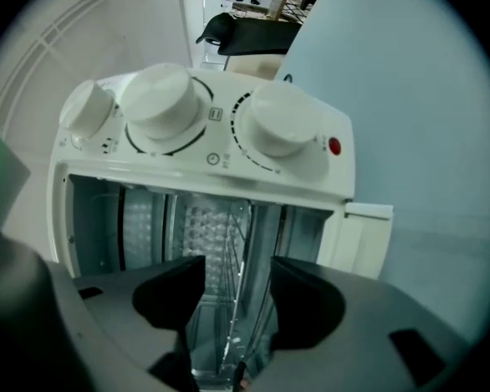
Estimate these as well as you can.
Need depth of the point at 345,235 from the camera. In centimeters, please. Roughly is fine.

7 centimeters.

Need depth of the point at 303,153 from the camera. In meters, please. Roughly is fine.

0.07 meters.

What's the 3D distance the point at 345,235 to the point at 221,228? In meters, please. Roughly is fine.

0.28 meters.

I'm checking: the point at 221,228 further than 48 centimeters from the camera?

No.

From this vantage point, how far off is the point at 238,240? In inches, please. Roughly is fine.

12 inches.

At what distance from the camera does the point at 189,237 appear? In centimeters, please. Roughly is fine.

29 centimeters.

